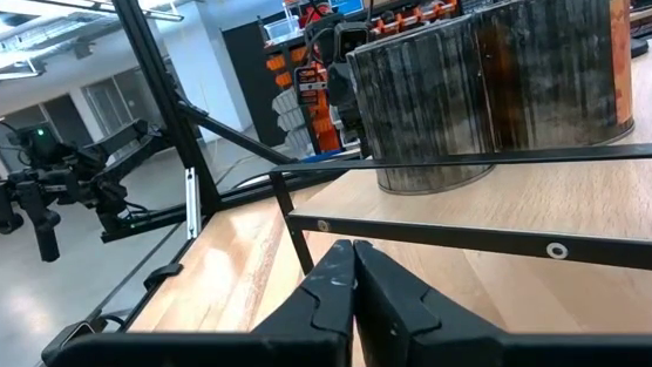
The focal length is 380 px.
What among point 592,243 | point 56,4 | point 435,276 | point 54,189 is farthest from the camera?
point 56,4

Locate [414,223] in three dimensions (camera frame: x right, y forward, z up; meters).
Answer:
(0.046, 0.198, -0.021)

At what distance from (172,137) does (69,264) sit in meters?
3.784

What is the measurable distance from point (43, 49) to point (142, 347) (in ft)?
19.634

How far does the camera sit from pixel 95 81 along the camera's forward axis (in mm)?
4829

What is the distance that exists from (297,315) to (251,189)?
837 millimetres

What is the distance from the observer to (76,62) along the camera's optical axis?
4.722 metres

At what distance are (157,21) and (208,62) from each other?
911 mm

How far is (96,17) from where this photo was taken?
469.8cm

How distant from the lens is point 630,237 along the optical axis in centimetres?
13.9

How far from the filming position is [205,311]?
0.467 meters

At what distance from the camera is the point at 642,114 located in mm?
244

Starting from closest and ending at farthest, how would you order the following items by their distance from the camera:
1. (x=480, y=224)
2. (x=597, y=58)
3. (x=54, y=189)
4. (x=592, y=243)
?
(x=592, y=243)
(x=480, y=224)
(x=597, y=58)
(x=54, y=189)

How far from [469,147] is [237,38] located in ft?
14.480

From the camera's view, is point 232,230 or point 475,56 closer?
point 475,56

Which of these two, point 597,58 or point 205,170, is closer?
point 597,58

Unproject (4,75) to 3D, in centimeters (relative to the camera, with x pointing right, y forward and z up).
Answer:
(-393.6, 449.4, 131.8)

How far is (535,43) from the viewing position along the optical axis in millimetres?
213

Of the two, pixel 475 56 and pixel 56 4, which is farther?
pixel 56 4

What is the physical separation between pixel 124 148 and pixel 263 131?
359.5 cm

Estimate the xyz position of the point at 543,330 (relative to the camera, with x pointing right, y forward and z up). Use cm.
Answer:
(16.9, 29.7, -11.4)

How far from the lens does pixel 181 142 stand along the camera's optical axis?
30.59 inches

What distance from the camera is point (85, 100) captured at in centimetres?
481.5
